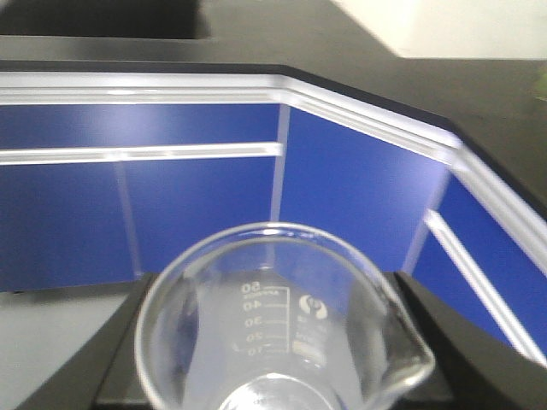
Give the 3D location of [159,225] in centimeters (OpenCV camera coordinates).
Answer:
(-30.2, 9.4, 113.1)

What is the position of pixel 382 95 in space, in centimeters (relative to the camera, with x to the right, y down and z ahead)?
(23.6, -20.4, 91.7)

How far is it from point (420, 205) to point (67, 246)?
0.889 m

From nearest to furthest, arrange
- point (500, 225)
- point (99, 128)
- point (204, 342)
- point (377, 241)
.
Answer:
point (204, 342), point (500, 225), point (99, 128), point (377, 241)

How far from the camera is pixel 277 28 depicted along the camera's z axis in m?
1.151

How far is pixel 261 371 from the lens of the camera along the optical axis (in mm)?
125

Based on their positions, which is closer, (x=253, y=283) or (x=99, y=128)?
(x=253, y=283)

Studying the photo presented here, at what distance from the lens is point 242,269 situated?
0.393 feet

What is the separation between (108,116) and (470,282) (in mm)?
811

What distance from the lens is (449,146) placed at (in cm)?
84.2

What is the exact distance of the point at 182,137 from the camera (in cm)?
98.3

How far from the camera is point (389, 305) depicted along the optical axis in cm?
10.5

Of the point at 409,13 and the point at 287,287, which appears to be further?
the point at 409,13

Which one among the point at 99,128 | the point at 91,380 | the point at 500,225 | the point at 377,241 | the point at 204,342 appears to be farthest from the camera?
the point at 377,241

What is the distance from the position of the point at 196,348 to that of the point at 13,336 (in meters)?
1.358

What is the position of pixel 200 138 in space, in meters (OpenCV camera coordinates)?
(-0.170, -0.120, 0.995)

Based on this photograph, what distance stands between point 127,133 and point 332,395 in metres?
0.919

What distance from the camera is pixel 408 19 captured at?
40.22 inches

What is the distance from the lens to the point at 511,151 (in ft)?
2.546

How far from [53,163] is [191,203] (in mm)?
329

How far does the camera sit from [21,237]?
1069 millimetres

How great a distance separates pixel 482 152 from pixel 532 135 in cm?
13.6

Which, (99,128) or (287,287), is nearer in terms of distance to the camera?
(287,287)
